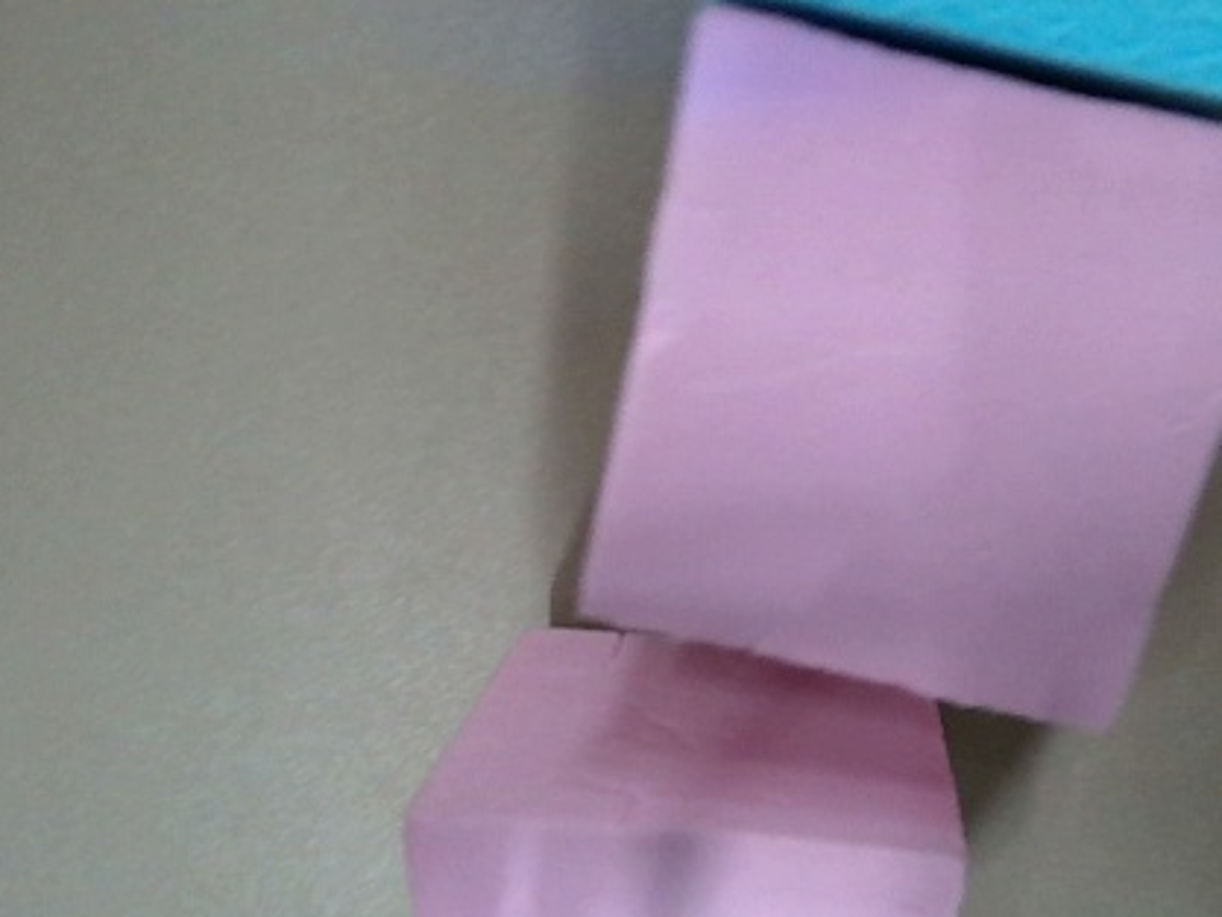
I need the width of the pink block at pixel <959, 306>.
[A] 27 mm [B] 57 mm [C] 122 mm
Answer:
B
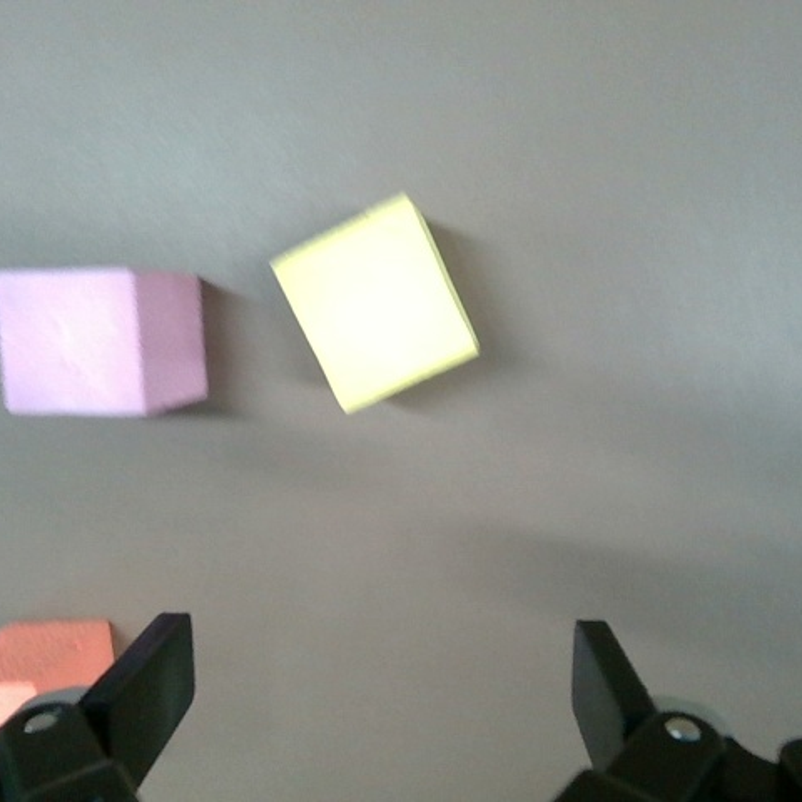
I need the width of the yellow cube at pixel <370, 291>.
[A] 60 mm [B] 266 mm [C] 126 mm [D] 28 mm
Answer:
A
